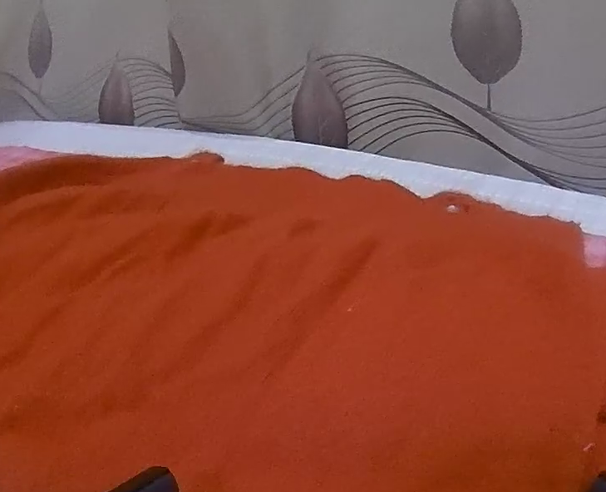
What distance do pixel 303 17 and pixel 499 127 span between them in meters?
0.17

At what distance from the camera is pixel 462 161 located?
454mm

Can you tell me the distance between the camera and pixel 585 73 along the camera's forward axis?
1.244 feet

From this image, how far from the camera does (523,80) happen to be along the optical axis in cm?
40.7

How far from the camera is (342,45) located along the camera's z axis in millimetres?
464

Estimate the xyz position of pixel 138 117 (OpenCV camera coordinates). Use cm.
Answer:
(-16.4, -12.8, 58.9)

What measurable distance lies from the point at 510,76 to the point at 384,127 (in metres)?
0.11

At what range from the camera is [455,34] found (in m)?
0.42

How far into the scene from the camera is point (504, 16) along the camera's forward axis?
0.40 m

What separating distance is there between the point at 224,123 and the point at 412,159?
0.576ft

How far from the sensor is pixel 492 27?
403mm

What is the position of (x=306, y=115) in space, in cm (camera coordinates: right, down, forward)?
(0.1, -10.8, 50.4)

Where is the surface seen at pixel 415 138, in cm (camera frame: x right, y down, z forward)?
(8.4, -8.4, 46.7)

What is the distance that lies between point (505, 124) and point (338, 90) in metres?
0.13

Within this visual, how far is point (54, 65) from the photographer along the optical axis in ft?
2.02

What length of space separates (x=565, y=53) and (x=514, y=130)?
71 millimetres

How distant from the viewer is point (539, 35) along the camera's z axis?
387 millimetres
